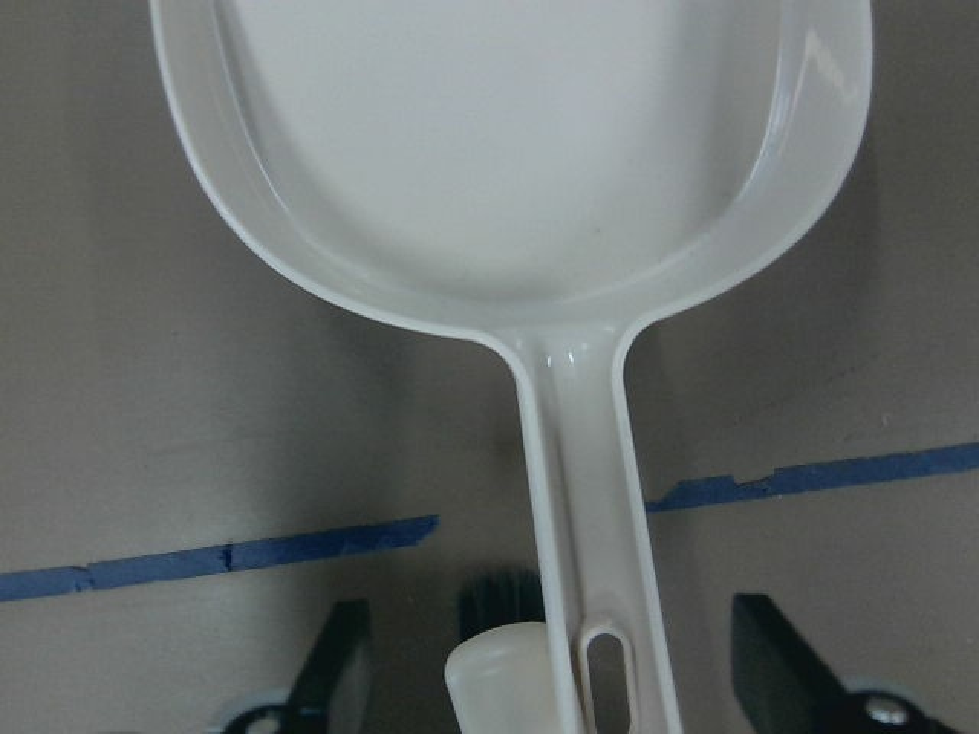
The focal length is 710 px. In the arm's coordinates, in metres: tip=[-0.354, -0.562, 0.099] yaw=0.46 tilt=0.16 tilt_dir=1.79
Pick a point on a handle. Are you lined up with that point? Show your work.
Handle: at (586, 496)
Spot straight below the gripper: (536, 587)
Error right in the image ≈ 0.015 m
Error up in the image ≈ 0.024 m
Image right, in the arm's axes = (cos(yaw), sin(yaw)) = (cos(0.46), sin(0.46)) = (0.896, 0.444)
Image up, in the arm's axes = (-sin(yaw), cos(yaw)) = (-0.444, 0.896)
Move = error right × image right + error up × image up = 0.015 × (0.896, 0.444) + 0.024 × (-0.444, 0.896) = (0.003, 0.028) m
Goal = tip + move = (-0.354, -0.562) + (0.003, 0.028) = (-0.351, -0.534) m
Distance to move = √(0.003² + 0.028²) = 0.028 m
Lined up (within 0.02 m)? 0.028 ≥ 0.02, so no
